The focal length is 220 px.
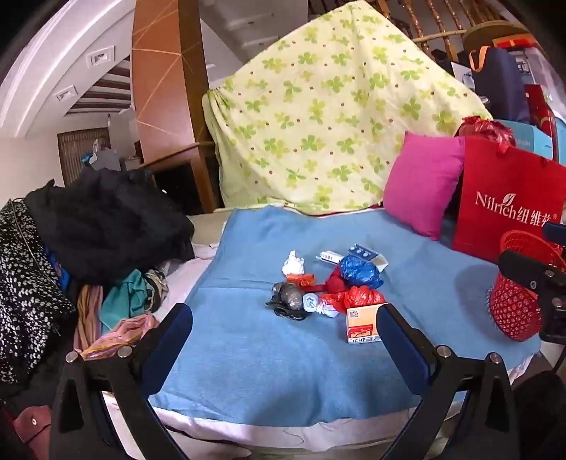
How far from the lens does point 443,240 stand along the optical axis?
0.551 meters

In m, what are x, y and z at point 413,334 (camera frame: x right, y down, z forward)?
(0.054, 0.037, 0.071)

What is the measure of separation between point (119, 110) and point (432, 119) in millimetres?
5658

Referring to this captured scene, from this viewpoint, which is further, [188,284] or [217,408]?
[188,284]

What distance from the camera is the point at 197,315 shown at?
0.471 meters

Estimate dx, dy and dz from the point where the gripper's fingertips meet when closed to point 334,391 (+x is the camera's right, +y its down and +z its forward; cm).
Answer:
(7.7, 18.5, 12.8)

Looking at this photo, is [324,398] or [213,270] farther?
[213,270]

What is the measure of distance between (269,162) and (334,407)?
1.086m

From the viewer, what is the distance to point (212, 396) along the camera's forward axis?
0.959 ft

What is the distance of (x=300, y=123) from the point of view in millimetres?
1064

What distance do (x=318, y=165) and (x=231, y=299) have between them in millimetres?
876

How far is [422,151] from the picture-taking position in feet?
1.943

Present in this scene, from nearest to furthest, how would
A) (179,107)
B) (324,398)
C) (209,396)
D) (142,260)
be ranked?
(324,398)
(209,396)
(142,260)
(179,107)

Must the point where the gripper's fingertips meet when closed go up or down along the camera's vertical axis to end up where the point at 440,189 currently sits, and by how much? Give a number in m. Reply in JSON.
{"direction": "up", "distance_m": 0.198}

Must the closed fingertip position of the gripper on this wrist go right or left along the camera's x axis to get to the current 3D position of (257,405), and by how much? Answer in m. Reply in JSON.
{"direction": "left", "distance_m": 0.039}

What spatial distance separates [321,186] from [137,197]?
839mm

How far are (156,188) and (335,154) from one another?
39.05 inches

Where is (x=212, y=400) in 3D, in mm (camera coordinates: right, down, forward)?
(-120, 272, 288)

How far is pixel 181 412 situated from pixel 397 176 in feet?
3.085

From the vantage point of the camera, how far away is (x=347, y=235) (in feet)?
2.396

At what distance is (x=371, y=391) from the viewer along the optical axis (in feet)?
0.792

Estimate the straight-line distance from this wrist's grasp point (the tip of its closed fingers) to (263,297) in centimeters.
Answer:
38.6

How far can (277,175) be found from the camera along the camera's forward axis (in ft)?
3.501

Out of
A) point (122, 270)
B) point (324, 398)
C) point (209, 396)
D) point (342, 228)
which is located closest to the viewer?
point (324, 398)

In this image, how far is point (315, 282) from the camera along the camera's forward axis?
1.661 ft

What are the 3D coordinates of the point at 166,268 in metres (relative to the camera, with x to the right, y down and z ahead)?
(-0.429, 0.097, 0.723)

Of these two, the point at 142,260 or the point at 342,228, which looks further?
the point at 342,228
